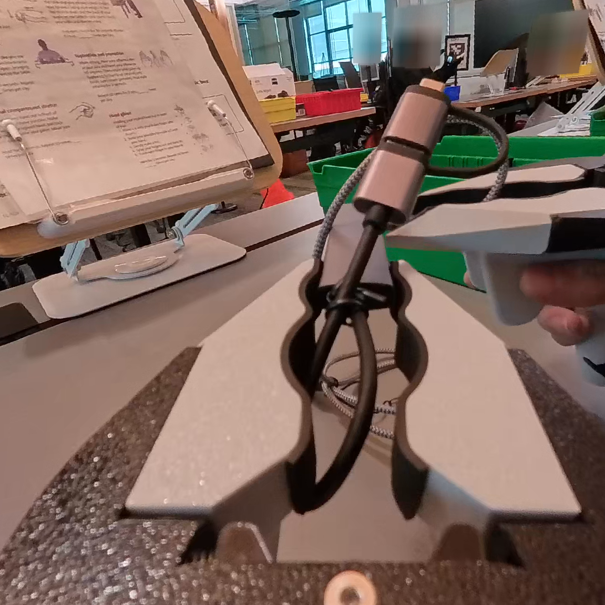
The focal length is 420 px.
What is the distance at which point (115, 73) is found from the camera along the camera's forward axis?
452mm

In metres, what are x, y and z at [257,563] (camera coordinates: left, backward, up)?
(0.005, -0.057, -0.035)

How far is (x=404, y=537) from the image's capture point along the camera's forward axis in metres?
0.180

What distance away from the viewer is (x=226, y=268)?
1.730ft

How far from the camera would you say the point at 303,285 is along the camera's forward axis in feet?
0.391

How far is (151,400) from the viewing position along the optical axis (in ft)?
0.282

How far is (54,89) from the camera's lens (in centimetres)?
41.9

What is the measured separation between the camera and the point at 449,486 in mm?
64

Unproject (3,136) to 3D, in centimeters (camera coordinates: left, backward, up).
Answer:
(24.1, -38.9, 13.6)

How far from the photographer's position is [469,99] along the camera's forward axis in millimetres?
3214

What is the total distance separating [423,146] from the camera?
122 millimetres
